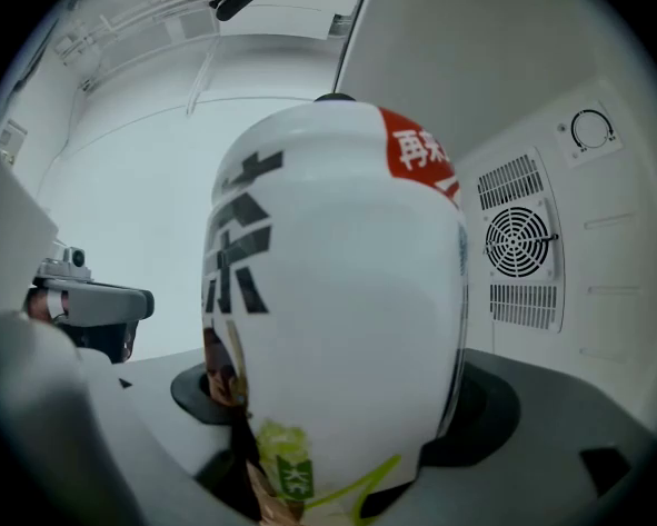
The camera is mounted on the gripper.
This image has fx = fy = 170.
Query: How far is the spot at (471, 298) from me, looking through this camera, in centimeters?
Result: ~19.5 cm
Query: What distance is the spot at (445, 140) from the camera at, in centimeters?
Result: ~16.0 cm
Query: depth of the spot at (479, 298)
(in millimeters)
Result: ~182 mm
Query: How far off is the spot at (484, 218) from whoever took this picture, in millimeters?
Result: ~171 mm
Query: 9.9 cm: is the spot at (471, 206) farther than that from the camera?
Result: yes
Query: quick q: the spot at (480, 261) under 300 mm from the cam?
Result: yes
